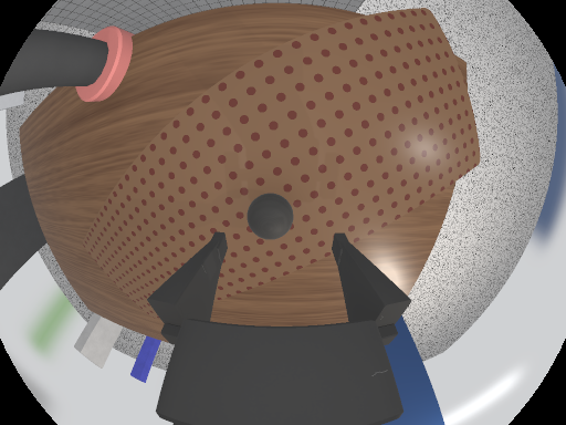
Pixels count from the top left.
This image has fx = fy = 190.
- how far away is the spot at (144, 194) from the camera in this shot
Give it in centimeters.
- 17.5 cm.
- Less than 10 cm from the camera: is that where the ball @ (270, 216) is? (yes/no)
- No.
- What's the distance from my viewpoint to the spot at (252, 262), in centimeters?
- 21.3 cm.
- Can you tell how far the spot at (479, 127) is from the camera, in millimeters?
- 746 mm.
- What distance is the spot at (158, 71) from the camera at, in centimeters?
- 12.0 cm.
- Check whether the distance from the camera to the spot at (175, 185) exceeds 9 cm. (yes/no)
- Yes.
